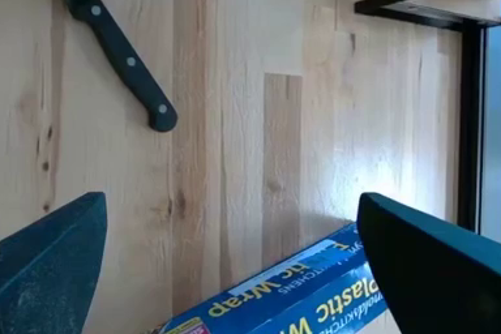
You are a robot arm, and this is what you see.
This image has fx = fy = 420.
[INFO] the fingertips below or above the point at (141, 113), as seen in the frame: below
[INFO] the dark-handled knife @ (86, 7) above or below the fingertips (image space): above
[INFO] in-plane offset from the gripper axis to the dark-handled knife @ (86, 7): left: 8 cm; up: 4 cm
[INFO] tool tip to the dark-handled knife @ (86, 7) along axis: 18 cm
